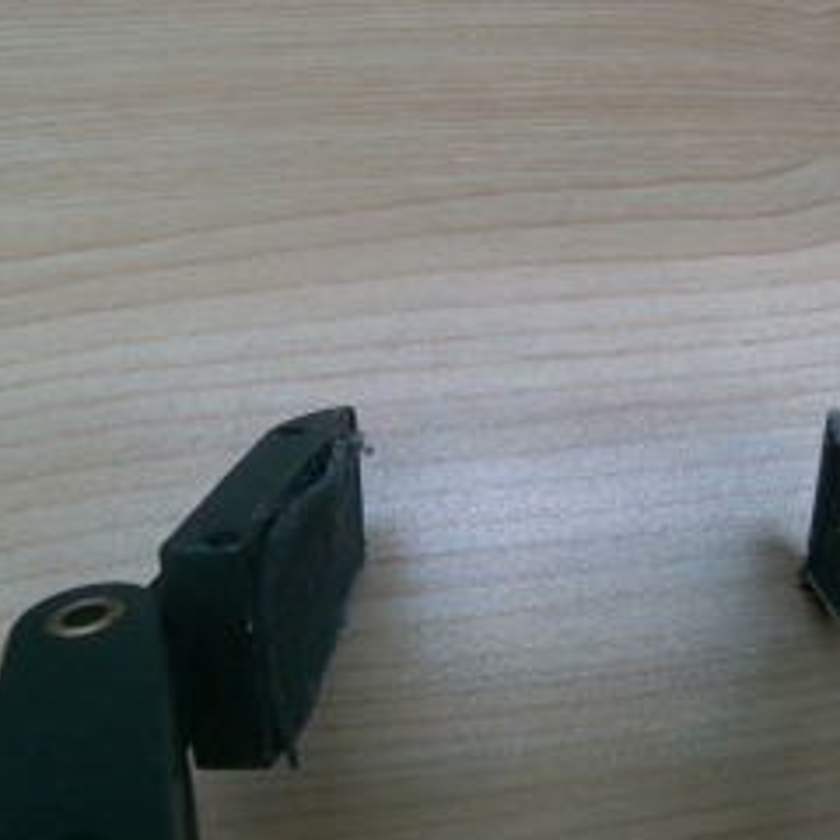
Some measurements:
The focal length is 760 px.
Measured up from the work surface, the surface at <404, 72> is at 0 inches.
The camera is 4 inches above the work surface.
